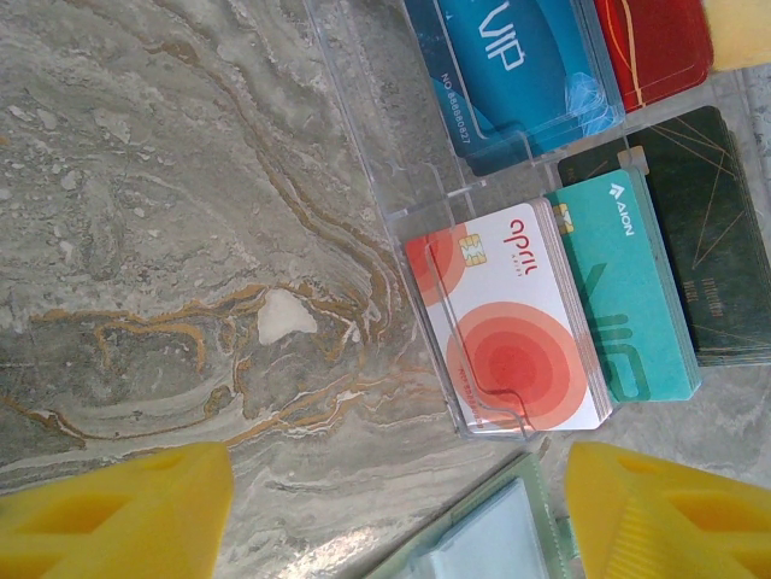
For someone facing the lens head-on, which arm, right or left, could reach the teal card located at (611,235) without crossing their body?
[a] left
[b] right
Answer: a
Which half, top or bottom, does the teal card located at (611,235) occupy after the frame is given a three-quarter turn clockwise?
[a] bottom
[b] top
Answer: b
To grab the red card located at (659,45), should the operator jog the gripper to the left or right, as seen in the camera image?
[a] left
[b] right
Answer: b
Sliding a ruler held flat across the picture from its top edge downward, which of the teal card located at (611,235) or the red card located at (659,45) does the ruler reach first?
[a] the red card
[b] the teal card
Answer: a
